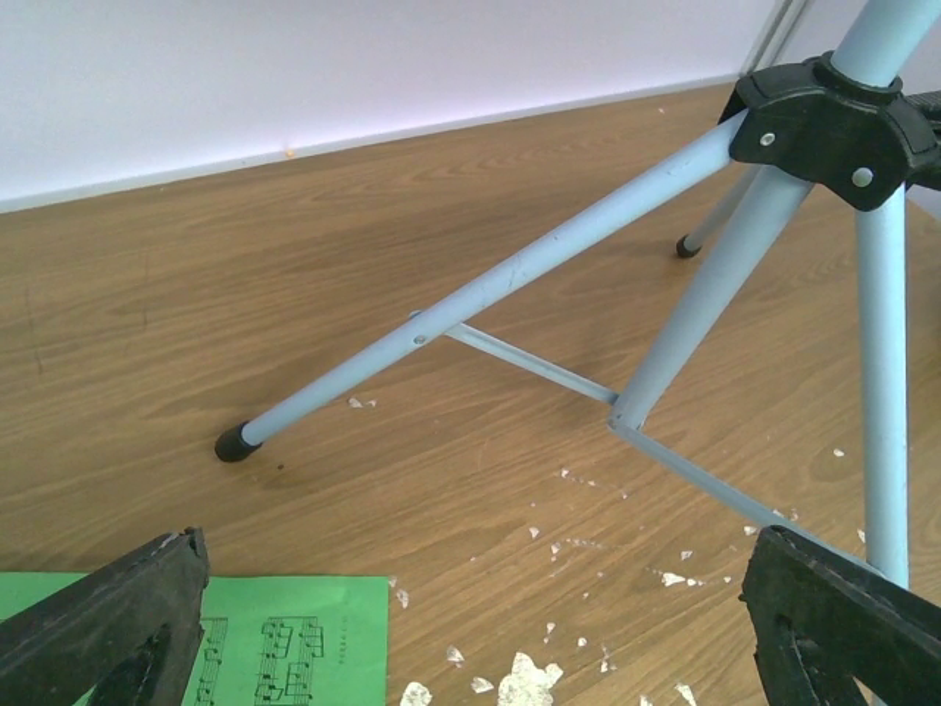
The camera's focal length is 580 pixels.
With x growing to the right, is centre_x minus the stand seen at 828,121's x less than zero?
yes
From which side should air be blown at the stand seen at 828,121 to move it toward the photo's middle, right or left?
right
